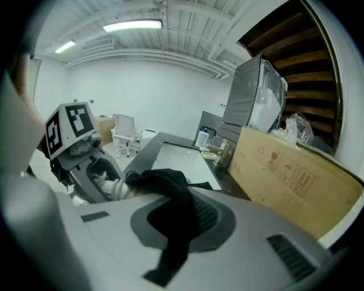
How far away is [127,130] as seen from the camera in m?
1.570

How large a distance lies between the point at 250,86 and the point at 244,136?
71.0cm

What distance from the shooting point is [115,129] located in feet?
4.889

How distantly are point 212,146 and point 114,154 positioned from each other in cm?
213.4

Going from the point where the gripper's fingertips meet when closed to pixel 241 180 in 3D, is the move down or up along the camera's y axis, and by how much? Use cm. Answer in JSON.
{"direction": "down", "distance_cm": 12.5}

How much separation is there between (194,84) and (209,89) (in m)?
0.477

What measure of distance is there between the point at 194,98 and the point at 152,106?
4.090 feet

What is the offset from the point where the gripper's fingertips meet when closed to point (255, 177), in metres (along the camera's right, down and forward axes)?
(0.289, 0.079, 0.162)

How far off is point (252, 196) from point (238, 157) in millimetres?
201

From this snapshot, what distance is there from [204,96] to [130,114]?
2326 mm

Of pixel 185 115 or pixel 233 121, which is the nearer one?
pixel 233 121

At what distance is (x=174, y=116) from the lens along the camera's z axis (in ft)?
7.932

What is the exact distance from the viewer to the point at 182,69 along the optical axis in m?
2.038

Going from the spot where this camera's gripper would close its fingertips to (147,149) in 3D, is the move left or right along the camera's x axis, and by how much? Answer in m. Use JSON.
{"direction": "left", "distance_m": 0.209}

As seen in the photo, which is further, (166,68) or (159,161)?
(166,68)

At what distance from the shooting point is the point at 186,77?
212.5 centimetres

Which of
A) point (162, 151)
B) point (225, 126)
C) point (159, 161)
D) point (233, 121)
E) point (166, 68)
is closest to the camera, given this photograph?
point (159, 161)

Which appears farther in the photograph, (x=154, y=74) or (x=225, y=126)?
(x=154, y=74)

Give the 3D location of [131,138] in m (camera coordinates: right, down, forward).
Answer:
(-1.114, -0.126, 1.609)

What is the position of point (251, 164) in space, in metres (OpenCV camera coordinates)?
(0.283, 0.086, 0.306)

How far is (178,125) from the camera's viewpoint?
2.516 m

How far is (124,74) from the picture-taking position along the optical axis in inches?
71.97

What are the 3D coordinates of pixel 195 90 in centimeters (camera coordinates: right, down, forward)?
(30.0, -161.0, 227.0)

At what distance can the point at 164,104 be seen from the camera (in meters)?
2.290

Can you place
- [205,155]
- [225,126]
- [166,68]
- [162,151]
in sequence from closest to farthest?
1. [162,151]
2. [205,155]
3. [225,126]
4. [166,68]

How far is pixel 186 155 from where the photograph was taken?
2.049ft

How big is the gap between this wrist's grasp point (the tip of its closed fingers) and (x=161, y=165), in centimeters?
30.6
